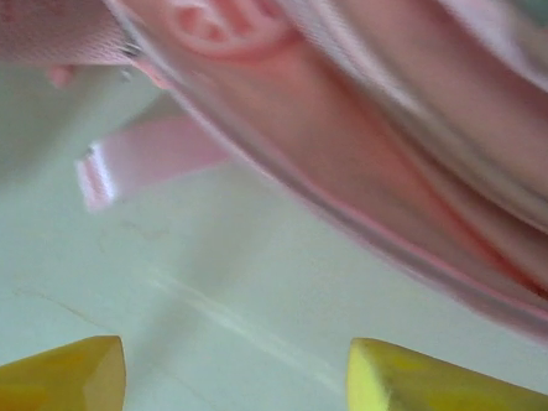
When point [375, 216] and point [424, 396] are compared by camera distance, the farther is point [375, 216].
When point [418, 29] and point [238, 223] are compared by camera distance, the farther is point [238, 223].
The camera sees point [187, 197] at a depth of 209 millimeters.
